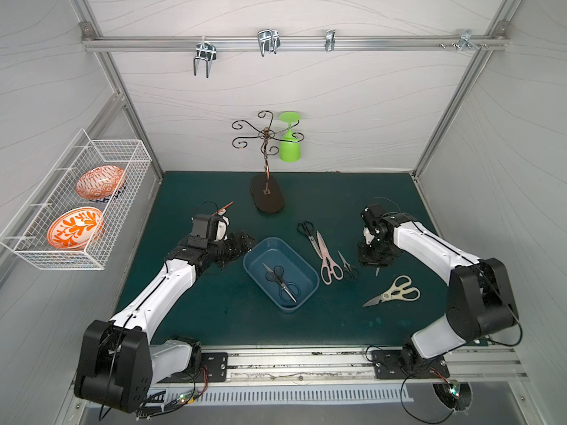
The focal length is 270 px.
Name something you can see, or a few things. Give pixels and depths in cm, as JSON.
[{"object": "black scissors large", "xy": [284, 287], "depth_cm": 88.3}, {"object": "blue handled scissors", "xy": [289, 293], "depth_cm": 87.1}, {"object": "copper cup holder stand", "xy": [267, 192], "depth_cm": 114.7}, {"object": "white wire basket", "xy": [77, 219], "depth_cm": 64.9}, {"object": "orange floral bowl", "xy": [74, 228], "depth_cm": 64.5}, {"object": "cream handled kitchen scissors", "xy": [374, 301], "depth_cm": 88.1}]
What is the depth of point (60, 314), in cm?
69.4
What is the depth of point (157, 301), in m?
0.482
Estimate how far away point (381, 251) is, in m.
0.741
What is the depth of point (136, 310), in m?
0.457
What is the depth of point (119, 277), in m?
0.957
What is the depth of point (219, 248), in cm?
72.1
